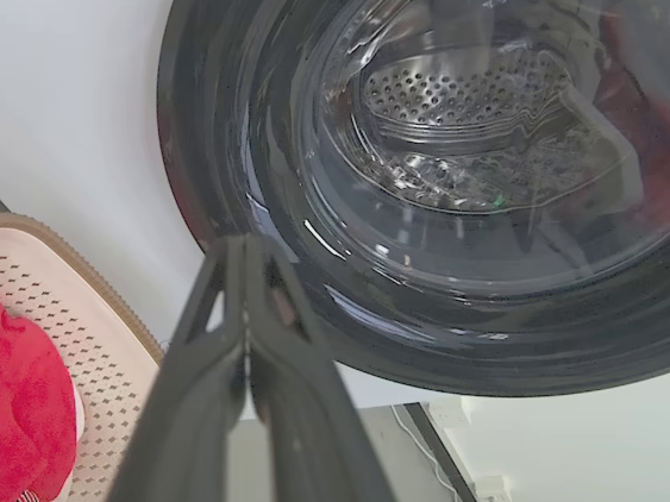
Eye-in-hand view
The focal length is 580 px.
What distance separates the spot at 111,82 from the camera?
0.50m

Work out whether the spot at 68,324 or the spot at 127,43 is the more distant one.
the spot at 68,324

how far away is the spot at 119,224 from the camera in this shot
0.60m

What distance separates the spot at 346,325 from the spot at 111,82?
0.32m

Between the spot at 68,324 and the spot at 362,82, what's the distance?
0.36m

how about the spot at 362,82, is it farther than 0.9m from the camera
nope

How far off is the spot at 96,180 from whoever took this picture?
0.57m

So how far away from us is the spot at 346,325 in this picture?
0.57m

